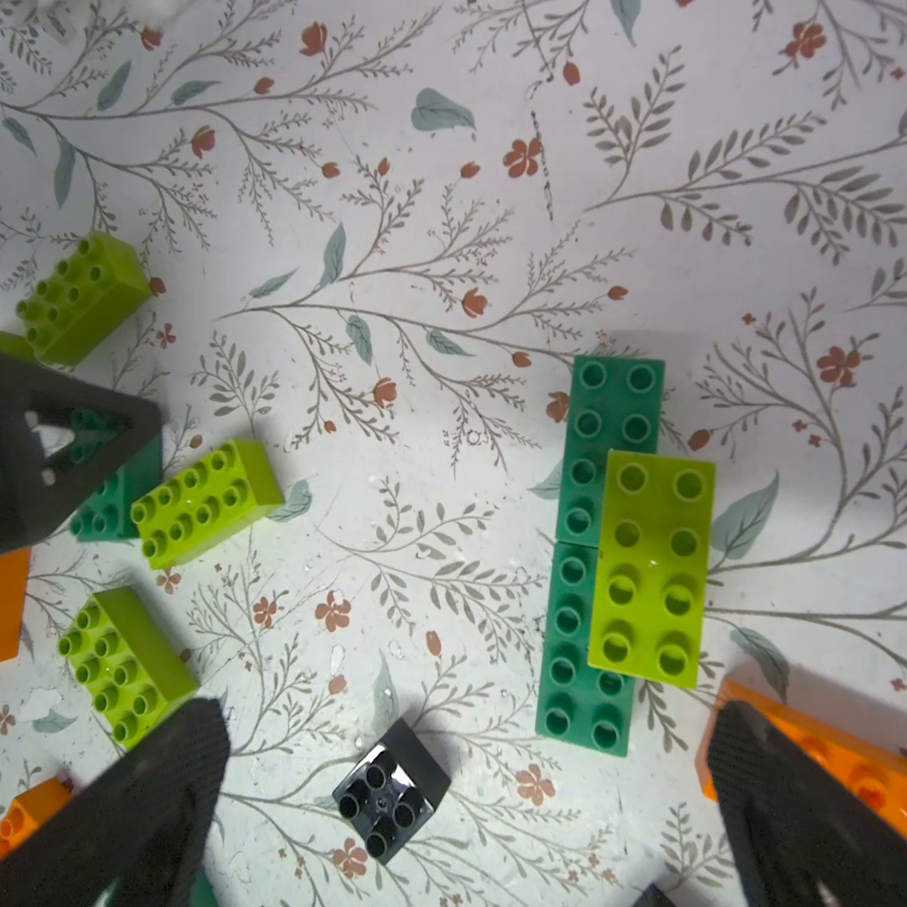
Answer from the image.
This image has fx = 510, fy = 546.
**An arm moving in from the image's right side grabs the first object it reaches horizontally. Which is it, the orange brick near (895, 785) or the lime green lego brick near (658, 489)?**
the orange brick

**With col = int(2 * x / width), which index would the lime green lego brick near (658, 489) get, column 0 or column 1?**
column 1

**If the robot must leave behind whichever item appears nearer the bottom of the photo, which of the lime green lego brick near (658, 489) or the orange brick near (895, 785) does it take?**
the lime green lego brick

